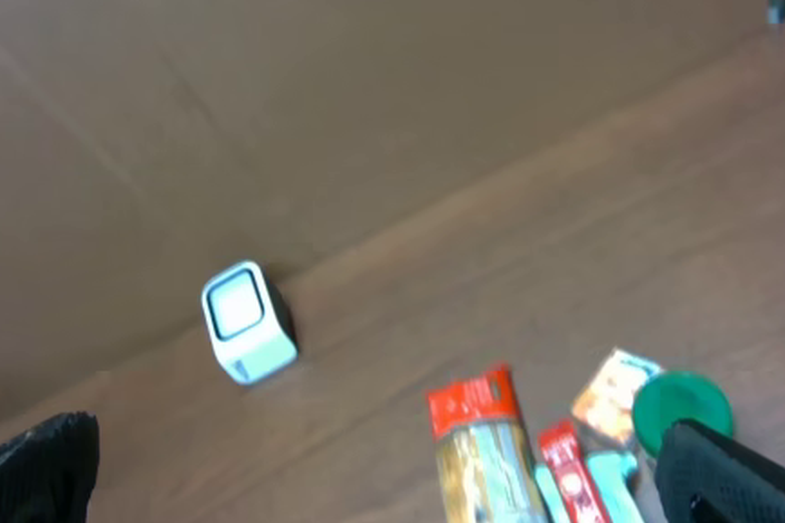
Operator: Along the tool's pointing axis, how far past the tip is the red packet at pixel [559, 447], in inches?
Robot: 11.5 in more.
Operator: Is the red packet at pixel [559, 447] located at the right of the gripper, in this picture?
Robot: yes
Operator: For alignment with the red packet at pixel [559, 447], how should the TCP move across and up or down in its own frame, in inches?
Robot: The gripper should go 5.7 in to the right and 11.4 in down.
